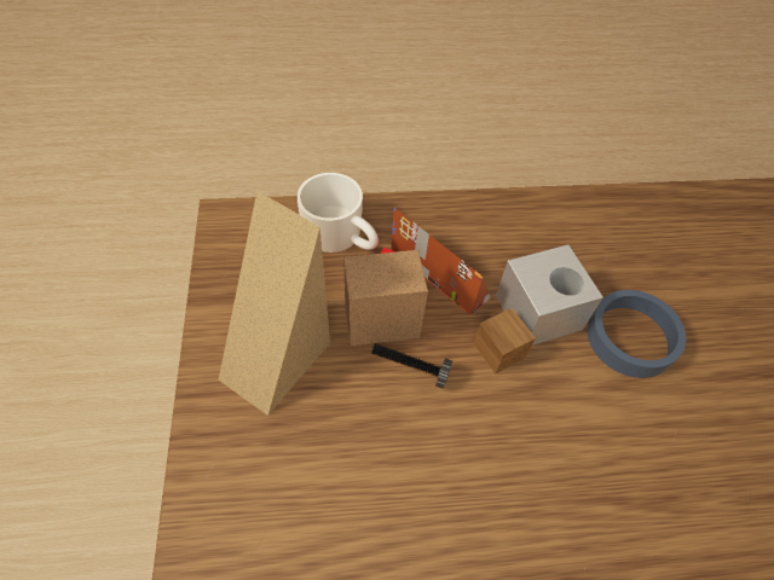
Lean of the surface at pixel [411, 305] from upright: 0°
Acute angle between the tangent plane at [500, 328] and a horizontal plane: 0°
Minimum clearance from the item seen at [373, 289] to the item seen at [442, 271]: 3.2 cm
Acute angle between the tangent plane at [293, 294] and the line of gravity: 27°
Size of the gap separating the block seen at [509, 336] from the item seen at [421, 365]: 3.6 cm
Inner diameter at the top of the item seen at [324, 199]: 6.4 cm
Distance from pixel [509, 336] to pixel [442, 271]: 10.2 cm
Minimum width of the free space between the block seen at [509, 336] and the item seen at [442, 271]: 3.0 cm
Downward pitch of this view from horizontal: 56°
